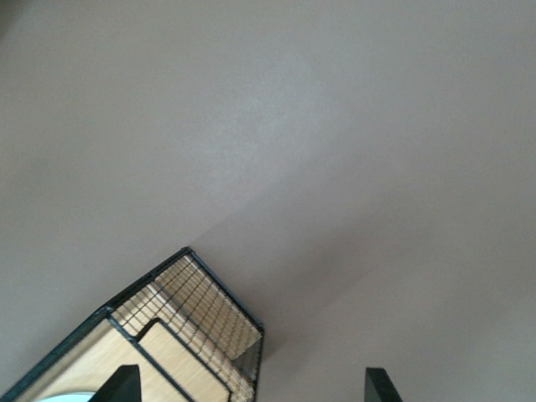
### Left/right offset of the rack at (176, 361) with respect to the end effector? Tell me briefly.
Something like 9.1 centimeters left.

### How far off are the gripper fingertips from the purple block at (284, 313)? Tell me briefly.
I can't see the purple block here.

